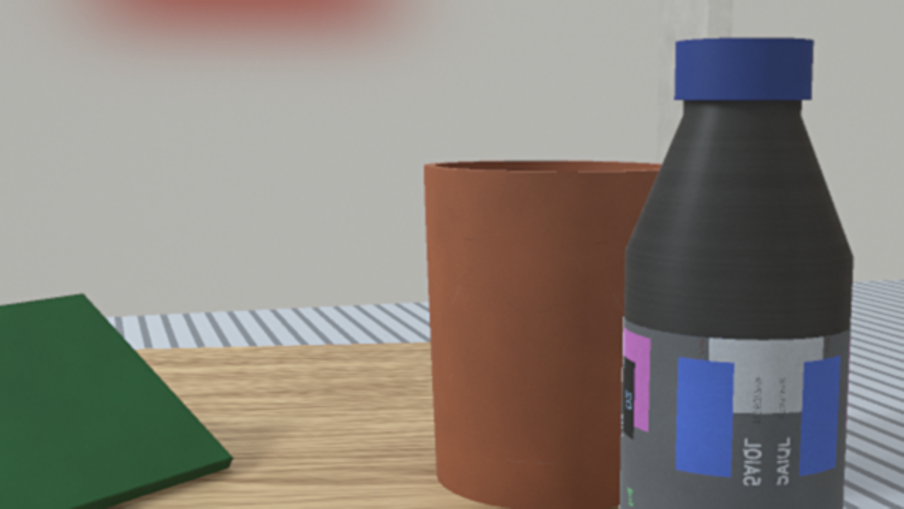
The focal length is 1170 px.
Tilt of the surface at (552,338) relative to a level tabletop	88°
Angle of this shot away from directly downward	83°
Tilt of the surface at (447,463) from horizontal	87°
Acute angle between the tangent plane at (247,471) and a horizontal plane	0°
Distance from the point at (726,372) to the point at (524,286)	0.158 m
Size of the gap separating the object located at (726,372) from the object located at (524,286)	0.105 m
